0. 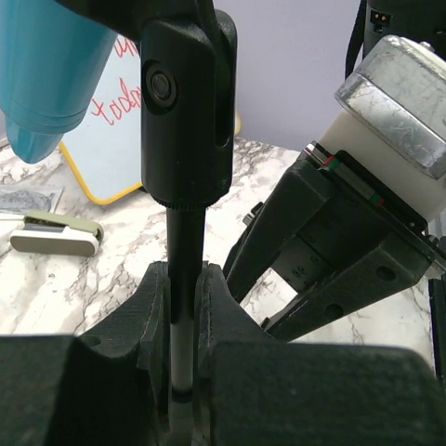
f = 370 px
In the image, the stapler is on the left.
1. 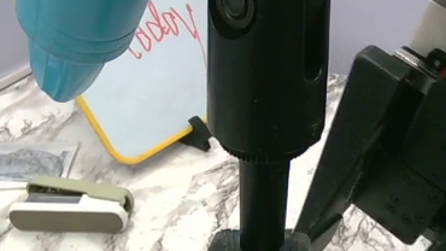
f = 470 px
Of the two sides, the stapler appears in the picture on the left.
